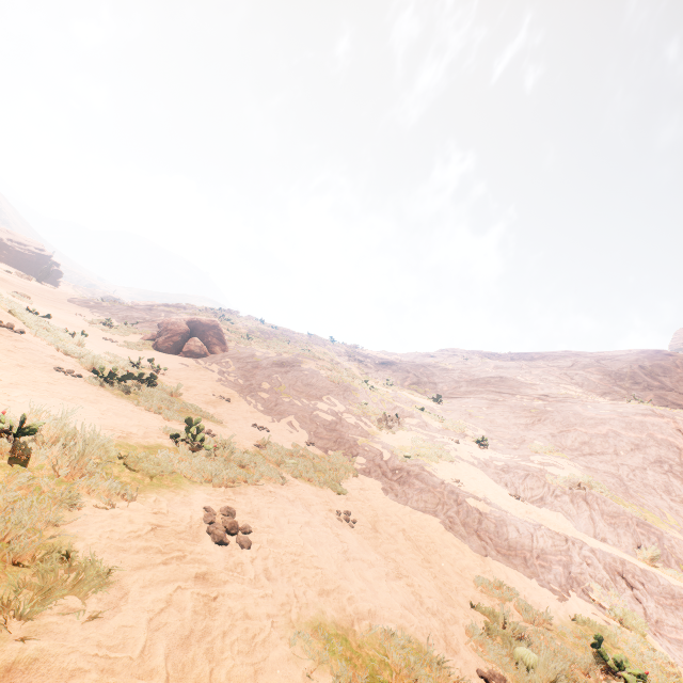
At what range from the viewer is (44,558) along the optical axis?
2137 mm

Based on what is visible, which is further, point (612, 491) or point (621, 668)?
point (612, 491)

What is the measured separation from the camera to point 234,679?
2084mm

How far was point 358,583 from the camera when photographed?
4211 millimetres

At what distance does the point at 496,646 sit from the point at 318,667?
2.92 metres

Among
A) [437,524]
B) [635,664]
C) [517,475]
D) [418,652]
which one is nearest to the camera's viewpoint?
[418,652]

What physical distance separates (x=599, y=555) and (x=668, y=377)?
98.2 feet

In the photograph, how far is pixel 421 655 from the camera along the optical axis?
3.31m

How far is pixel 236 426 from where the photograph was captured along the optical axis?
10.7 meters

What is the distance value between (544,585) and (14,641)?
9005 mm

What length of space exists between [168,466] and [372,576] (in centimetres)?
313

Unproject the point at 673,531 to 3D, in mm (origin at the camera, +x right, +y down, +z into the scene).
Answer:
(10434, 5979, 10719)

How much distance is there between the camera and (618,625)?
6.61 m

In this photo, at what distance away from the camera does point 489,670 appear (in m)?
3.65

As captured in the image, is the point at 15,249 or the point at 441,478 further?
the point at 15,249

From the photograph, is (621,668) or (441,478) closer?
(621,668)

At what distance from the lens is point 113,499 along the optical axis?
11.2 feet

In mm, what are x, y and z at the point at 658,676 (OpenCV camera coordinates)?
(4888, 5151, 5258)

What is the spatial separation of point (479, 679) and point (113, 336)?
62.4 ft

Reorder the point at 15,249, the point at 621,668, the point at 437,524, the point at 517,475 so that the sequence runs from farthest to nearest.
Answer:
1. the point at 15,249
2. the point at 517,475
3. the point at 437,524
4. the point at 621,668

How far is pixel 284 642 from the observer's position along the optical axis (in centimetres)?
261

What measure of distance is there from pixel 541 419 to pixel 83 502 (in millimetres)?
19142

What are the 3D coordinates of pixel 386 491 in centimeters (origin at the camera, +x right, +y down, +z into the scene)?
(129, 427, 973)
